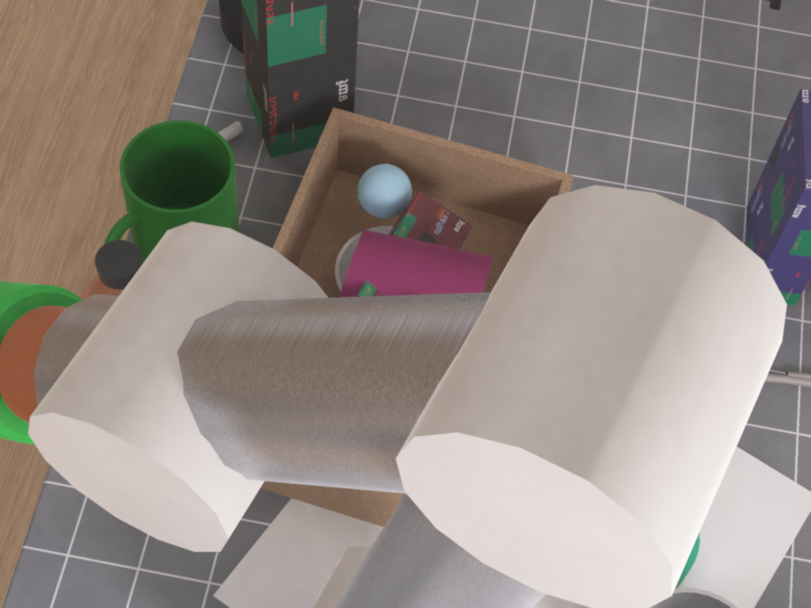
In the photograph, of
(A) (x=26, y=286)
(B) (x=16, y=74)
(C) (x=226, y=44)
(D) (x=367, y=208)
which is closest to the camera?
(A) (x=26, y=286)

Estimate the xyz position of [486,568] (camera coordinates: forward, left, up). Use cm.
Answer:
(58.9, -3.3, -10.8)

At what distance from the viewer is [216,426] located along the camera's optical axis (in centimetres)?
60.5

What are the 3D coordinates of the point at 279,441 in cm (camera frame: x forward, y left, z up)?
(58.2, 5.0, -5.5)

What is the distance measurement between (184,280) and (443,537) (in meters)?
0.16

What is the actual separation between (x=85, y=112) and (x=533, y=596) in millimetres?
1678

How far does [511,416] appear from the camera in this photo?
0.46 m

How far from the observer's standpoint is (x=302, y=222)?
113.9cm

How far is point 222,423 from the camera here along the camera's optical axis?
1.974ft

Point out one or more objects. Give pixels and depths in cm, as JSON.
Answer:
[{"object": "box", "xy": [786, 205], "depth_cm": 109.7}, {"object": "mug", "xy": [176, 182], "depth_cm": 116.8}]

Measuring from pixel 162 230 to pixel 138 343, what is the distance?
46.8cm

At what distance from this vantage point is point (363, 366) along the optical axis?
548 millimetres

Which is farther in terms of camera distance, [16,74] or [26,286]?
[16,74]

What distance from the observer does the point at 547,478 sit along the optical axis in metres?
0.46

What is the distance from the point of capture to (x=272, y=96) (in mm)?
1158

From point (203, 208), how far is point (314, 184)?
0.11 meters

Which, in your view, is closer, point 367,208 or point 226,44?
point 367,208

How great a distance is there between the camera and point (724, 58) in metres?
1.32
